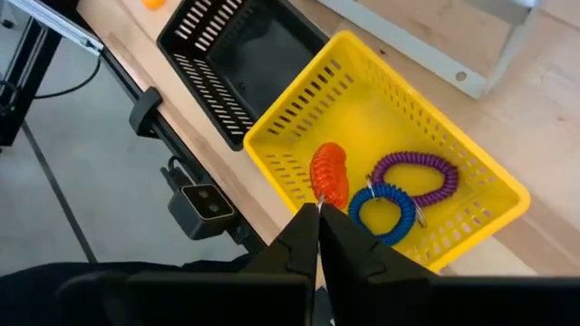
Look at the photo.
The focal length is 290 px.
Which is further into the scene, the point at (14, 207) or the point at (478, 120)? Reply in plain English. -> It's the point at (14, 207).
What is the direct line distance between the point at (478, 120) and the point at (264, 43), in cm? A rough figure will do. Reply in plain English. -> Just about 20 cm.
How far does the point at (169, 86) lie from the point of view of this shot, in cm? A rough figure will do. Reply in plain English. -> It's about 35 cm away.
Could you estimate how far the point at (264, 43) is from the camera, in cm? A rough figure will do. Reply in plain English. -> I'd say 30 cm.
Determine whether the point at (147, 111) is positioned at a distance of less than 20 cm from the camera. -> no
I'm trying to figure out if the point at (100, 244) or the point at (39, 214) is closer to the camera. Which? Reply in plain English. -> Should be the point at (100, 244).
What's the 3D distance the point at (14, 207) to the point at (39, 214), in cm? A rough figure will do. Reply in plain English. -> approx 37 cm
